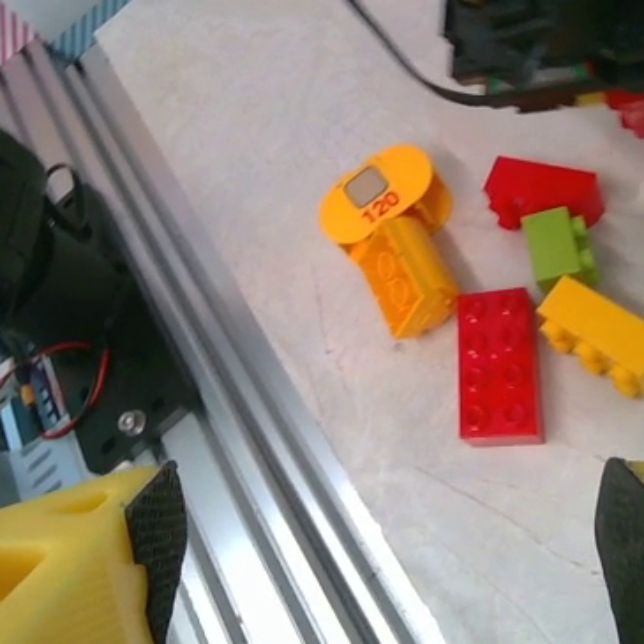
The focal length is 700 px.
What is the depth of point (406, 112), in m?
0.396
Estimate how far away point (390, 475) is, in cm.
30.5
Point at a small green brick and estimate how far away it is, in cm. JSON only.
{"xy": [560, 246], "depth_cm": 28.7}
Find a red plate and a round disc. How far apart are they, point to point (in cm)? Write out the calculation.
Red plate: at (500, 364), depth ~ 28.9 cm
Round disc: at (383, 191), depth ~ 33.6 cm
Offset in the image plane ~ 8.9 cm
Depth offset = 33.6 - 28.9 = 4.7 cm
Straight-line distance = sqrt(offset in the image plane**2 + depth offset**2) = sqrt(8.9**2 + 4.7**2) = 10.1 cm
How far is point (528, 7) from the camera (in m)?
0.205
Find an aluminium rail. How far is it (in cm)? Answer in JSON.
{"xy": [228, 396], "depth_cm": 36.1}
